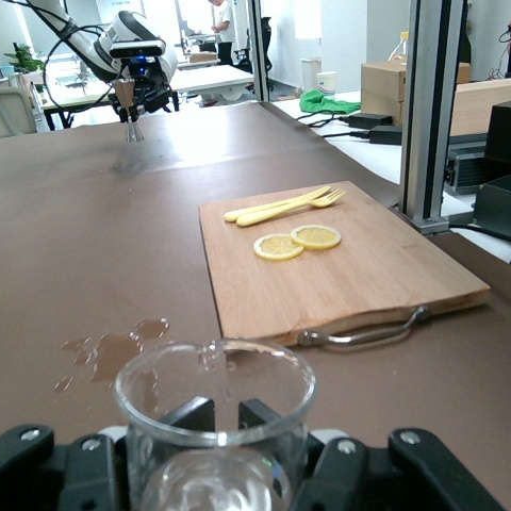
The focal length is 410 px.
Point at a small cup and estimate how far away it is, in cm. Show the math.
Location: (242, 463)
Opposite edges: (129, 425), (305, 425)
Apparent span = 305 - 129 = 176 px
Actual span ≈ 4.8 cm
Depth = focal length × actual span / apparent span = 410 × 4.8 / 176 = 11.2 cm
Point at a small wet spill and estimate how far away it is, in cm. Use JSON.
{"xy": [104, 353], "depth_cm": 36.4}
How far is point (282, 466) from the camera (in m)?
0.104
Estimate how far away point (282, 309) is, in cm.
36.6
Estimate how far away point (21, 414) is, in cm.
31.1
